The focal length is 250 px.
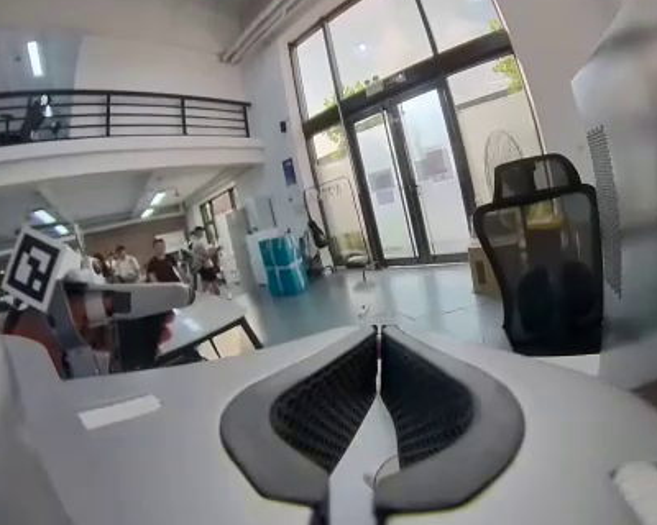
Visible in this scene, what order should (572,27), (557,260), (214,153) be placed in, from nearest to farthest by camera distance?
(557,260), (572,27), (214,153)

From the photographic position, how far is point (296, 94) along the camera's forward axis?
3759mm

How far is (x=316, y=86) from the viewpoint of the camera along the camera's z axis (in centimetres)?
355.1

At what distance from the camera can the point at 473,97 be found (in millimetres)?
2100

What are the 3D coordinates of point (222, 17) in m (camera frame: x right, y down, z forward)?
(-2.469, -4.679, 3.381)

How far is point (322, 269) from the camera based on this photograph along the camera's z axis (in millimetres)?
4309

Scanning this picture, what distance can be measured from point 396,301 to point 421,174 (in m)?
1.68

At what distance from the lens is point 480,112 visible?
2121 millimetres

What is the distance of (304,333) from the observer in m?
2.54

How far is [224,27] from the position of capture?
349.6cm

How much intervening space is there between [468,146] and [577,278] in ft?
7.86

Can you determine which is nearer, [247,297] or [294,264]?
[294,264]

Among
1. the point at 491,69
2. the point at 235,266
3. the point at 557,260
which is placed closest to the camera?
the point at 557,260

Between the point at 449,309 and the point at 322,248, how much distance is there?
8.104 ft

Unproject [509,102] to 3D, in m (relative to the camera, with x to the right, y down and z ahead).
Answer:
(1.973, -1.713, 1.847)

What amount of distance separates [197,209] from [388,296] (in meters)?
5.74

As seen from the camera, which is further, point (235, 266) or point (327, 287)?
point (235, 266)

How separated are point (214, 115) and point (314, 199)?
250.2 cm

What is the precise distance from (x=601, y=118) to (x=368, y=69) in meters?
3.81

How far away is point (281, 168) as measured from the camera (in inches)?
164.65

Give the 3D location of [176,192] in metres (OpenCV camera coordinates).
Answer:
(-3.367, -1.359, 5.003)

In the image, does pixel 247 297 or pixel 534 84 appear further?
pixel 247 297

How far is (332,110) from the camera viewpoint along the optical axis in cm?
343.7
